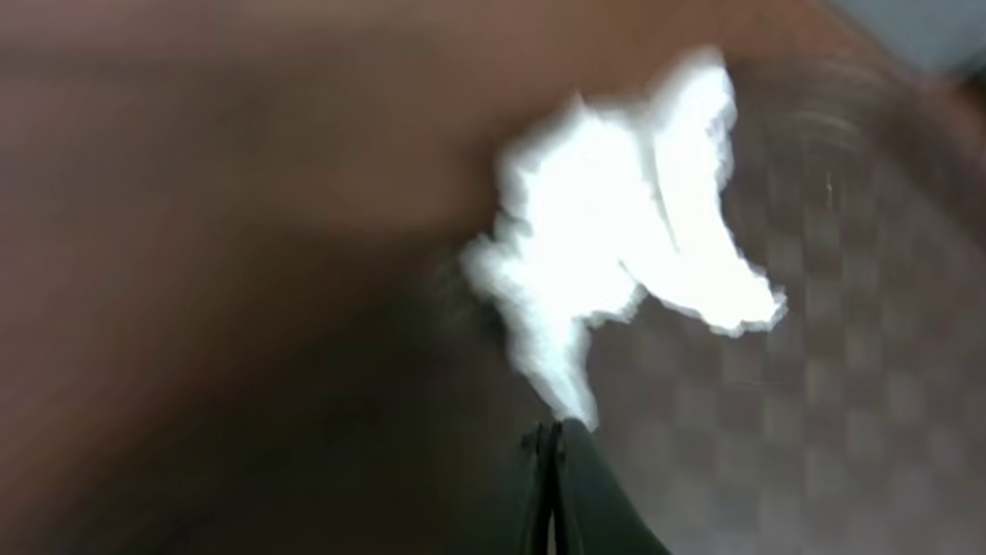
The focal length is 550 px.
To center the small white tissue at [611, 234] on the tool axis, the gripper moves 2 centimeters right and 1 centimeter up.
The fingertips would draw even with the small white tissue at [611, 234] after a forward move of 6 centimeters.
